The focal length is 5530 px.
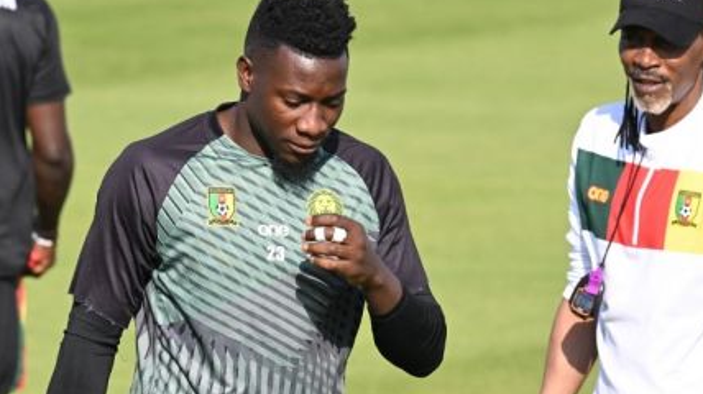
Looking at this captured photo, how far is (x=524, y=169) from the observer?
4474cm

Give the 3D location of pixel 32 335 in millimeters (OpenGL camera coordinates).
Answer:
(-1927, -837, -33396)

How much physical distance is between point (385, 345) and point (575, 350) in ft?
7.60

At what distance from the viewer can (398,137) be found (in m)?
47.7

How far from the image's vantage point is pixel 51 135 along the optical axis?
69.9 feet

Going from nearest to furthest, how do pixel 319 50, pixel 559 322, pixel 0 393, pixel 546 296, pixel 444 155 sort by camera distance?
pixel 319 50 → pixel 559 322 → pixel 0 393 → pixel 546 296 → pixel 444 155

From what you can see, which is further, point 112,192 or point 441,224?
point 441,224

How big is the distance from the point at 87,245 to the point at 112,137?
33964 millimetres

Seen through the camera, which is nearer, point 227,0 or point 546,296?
point 546,296

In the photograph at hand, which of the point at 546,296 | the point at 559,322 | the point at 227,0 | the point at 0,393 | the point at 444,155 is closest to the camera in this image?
the point at 559,322

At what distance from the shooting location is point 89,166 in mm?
44780

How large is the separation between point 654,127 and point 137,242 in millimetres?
2252

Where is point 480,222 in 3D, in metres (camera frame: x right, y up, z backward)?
(0.94, -0.19, -40.34)

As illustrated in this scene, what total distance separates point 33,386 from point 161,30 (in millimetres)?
30647

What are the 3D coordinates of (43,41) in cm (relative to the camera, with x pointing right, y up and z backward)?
(-117, 59, -2110)

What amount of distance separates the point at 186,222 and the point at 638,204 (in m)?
1.99

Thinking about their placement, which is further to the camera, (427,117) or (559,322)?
(427,117)

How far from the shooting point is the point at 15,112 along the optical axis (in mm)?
21097

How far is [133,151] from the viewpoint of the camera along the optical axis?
13899 millimetres

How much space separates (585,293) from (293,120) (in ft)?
7.63

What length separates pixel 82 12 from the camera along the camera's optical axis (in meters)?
63.7

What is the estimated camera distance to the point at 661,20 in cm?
1523

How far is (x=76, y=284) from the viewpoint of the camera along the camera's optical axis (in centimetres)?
1398
